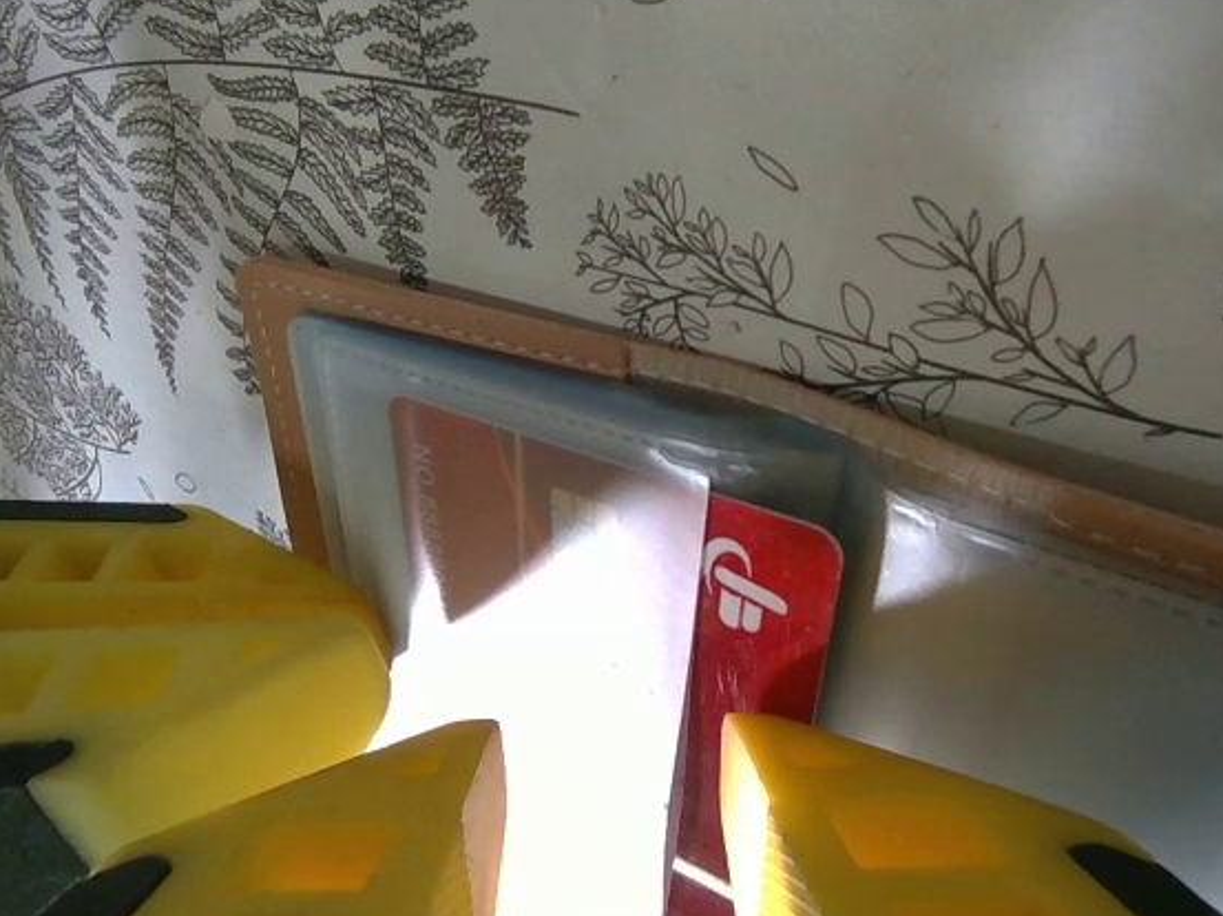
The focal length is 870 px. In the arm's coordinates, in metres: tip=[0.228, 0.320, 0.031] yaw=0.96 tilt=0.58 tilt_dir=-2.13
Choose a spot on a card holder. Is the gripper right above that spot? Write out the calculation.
Card holder: pixel (1091, 651)
Where the gripper would land: (652, 710)
Offset right in the picture ≈ 0.040 m
Offset up in the picture ≈ 0.021 m
Picture right, in the arm's axes = (cos(yaw), sin(yaw)) = (cos(0.96), sin(0.96)) = (0.574, 0.819)
Picture up, in the arm's axes = (-sin(yaw), cos(yaw)) = (-0.819, 0.574)
Move = offset right × picture right + offset up × picture up = 0.040 × (0.574, 0.819) + 0.021 × (-0.819, 0.574) = (0.006, 0.045) m
Target = tip + move = (0.228, 0.320) + (0.006, 0.045) = (0.234, 0.365) m
Distance to move = √(0.006² + 0.045²) = 0.045 m
Lined up (within 0.02 m)? 0.045 ≥ 0.02, so no
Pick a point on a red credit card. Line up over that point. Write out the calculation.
Red credit card: pixel (766, 607)
Where the gripper would land: (652, 710)
Offset right in the picture ≈ 0.012 m
Offset up in the picture ≈ 0.019 m
Picture right, in the arm's axes = (cos(yaw), sin(yaw)) = (cos(0.96), sin(0.96)) = (0.574, 0.819)
Picture up, in the arm's axes = (-sin(yaw), cos(yaw)) = (-0.819, 0.574)
Move = offset right × picture right + offset up × picture up = 0.012 × (0.574, 0.819) + 0.019 × (-0.819, 0.574) = (-0.009, 0.021) m
Target = tip + move = (0.228, 0.320) + (-0.009, 0.021) = (0.219, 0.341) m
Distance to move = √((-0.009)² + 0.021²) = 0.023 m
Lined up already (within 0.02 m)? 0.023 ≥ 0.02, so no
